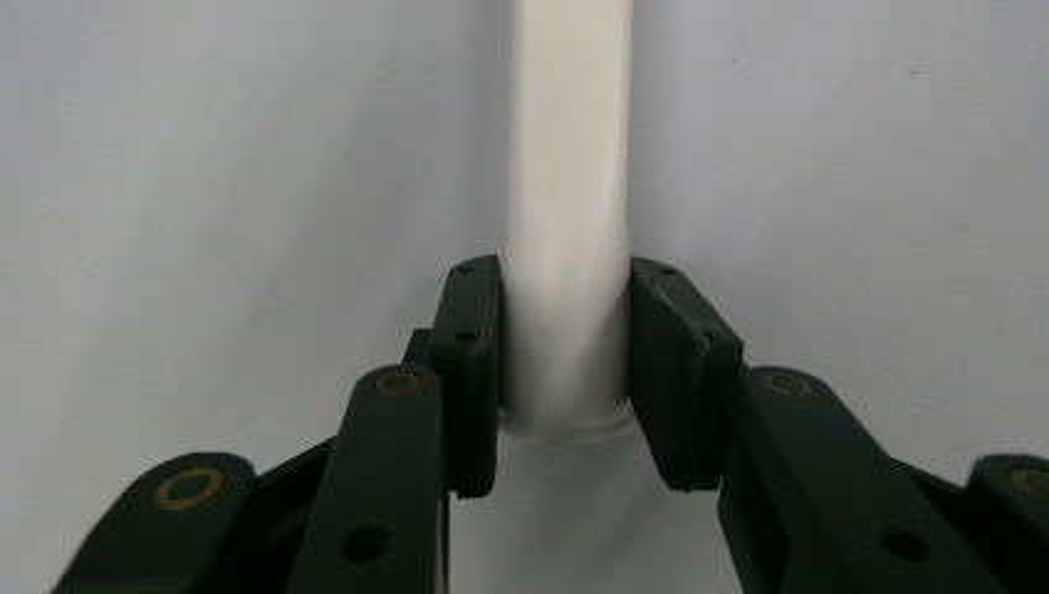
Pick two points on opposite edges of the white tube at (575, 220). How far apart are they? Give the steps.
True span ≈ 1.9 cm
Endpoints: (508, 220), (624, 220)
Span in the image = 624 - 508 = 116 px
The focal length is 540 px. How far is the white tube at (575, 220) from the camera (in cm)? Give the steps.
Distance from the camera = focal length · true span / span in the image = 540 · 1.9 / 116 = 8.8 cm
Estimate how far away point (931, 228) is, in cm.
10.3
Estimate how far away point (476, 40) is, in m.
0.104
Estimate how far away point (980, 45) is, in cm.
9.8
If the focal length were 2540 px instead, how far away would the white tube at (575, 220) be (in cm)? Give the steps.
Distance from the camera = focal length · true span / span in the image = 2540 · 1.9 / 116 = 41.6 cm
